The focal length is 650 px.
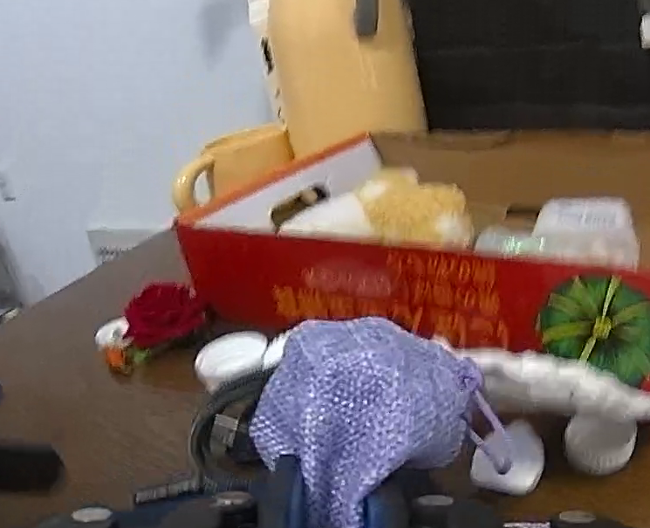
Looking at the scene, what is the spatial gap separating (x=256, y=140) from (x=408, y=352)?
60.4cm

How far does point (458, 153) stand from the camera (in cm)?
53.2

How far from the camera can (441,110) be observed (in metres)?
0.701

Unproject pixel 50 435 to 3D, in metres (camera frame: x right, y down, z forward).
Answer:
(-0.163, 0.098, 0.351)

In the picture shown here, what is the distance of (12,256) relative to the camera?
1.786m

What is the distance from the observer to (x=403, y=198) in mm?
446

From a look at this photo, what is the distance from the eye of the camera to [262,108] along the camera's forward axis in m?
1.010

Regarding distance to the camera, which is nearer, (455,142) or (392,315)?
(392,315)

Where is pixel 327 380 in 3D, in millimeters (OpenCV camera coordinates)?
(1, 23, 129)

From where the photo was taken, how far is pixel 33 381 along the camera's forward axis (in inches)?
16.66

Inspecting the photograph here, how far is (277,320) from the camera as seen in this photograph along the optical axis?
40.3 centimetres

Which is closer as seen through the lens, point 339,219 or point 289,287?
point 289,287

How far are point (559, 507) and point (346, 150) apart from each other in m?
0.396

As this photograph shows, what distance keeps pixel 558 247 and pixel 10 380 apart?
1.252ft

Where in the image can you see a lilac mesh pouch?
(362, 404)

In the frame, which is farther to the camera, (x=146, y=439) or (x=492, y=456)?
(x=146, y=439)

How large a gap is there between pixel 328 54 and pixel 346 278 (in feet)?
1.022

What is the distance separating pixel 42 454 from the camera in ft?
0.687
